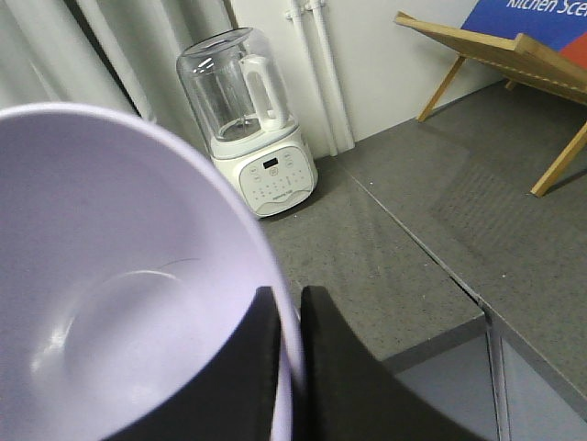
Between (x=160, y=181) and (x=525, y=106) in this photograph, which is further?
(x=525, y=106)

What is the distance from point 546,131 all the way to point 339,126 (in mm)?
437

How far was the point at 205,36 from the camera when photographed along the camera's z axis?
0.99m

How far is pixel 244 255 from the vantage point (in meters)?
0.14

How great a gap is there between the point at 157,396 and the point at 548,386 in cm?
58.2

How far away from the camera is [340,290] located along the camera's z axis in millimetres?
661

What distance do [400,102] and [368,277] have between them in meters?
0.58

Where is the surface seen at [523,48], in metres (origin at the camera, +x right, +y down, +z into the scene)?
(0.320, -0.213, 0.633)

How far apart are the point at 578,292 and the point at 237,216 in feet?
1.96

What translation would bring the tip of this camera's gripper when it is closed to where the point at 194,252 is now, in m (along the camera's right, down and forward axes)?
(-0.034, -0.013, 0.041)

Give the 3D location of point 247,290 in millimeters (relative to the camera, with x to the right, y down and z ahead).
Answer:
(-12, 24, 125)

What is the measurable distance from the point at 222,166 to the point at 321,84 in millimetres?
323

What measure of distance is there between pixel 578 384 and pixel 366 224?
0.42 metres

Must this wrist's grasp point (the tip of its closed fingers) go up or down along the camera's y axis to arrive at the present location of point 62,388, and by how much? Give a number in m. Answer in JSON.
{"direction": "down", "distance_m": 0.036}

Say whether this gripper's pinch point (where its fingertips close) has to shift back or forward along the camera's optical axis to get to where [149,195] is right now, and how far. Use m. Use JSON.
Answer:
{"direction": "forward", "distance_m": 0.035}

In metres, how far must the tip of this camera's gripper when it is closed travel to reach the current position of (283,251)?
0.74

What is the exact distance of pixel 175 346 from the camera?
0.488 ft

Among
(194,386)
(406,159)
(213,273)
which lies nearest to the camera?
(194,386)

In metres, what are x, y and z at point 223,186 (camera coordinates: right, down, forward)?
(-0.018, -0.005, 0.123)

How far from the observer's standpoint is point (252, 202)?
3.009ft

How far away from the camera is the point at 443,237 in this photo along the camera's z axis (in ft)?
2.46

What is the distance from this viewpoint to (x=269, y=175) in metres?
0.91

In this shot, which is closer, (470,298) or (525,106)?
(470,298)

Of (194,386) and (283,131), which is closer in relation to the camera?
(194,386)

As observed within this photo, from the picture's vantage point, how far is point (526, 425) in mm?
659

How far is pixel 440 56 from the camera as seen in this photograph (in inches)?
43.71

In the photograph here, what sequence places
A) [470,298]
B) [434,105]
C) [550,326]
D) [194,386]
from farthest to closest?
[434,105], [470,298], [550,326], [194,386]
